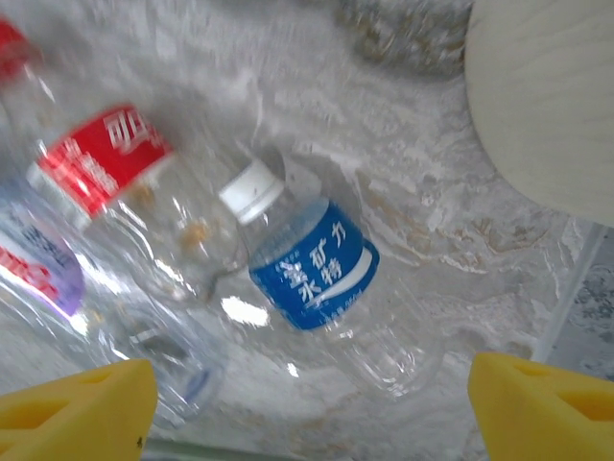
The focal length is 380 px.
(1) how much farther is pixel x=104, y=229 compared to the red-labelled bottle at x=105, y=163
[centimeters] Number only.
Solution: 5.4
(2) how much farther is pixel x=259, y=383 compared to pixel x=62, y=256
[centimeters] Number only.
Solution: 8.5
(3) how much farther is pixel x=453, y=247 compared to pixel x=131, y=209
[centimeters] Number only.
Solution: 7.8
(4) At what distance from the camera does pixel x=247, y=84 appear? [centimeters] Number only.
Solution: 22.1
